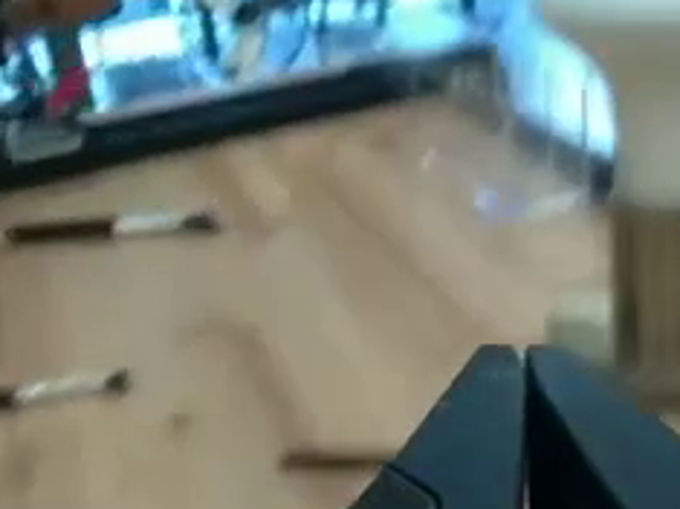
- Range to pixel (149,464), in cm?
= 39.3
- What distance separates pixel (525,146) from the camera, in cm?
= 64.3
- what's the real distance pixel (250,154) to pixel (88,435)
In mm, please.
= 350
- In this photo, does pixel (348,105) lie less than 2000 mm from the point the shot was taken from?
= Yes.
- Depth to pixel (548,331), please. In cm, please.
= 41.3
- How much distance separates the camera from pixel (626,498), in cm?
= 6.8
